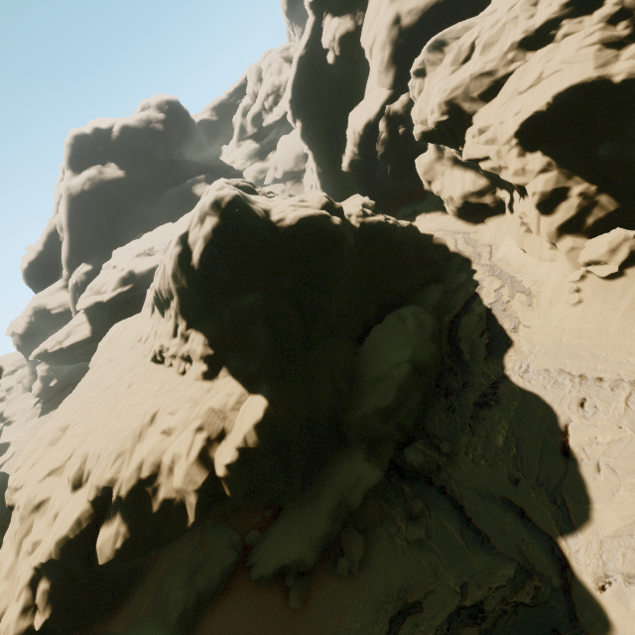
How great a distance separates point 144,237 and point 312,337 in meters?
59.8

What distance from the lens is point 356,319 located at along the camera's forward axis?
17.6 m

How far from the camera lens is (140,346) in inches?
744

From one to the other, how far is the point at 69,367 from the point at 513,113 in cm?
7831

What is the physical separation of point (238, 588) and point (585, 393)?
13.1 m

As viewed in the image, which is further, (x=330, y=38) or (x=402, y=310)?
(x=330, y=38)

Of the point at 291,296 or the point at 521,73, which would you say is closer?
the point at 291,296

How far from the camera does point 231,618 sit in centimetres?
1021

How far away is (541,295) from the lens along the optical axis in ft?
44.9

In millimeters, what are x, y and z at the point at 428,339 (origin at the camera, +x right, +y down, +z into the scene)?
(4840, 977, 13891)

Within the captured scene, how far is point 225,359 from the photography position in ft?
39.1

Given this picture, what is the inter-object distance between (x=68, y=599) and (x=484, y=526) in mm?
14759

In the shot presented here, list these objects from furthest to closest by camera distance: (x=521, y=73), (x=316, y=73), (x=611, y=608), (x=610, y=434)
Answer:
1. (x=316, y=73)
2. (x=521, y=73)
3. (x=610, y=434)
4. (x=611, y=608)

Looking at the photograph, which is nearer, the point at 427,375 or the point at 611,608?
the point at 611,608

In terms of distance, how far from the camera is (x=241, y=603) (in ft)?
34.0

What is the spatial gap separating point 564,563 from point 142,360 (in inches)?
691

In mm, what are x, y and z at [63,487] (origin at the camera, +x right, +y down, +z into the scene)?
(-10411, 6988, 13039)

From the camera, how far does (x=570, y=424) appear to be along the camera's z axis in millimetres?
9664

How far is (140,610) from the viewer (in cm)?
1163

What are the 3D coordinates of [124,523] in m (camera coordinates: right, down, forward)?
(-6.29, 6.71, 10.34)

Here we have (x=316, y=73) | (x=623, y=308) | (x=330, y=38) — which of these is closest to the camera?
(x=623, y=308)

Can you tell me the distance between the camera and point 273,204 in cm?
1266

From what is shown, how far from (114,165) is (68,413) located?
77.7m
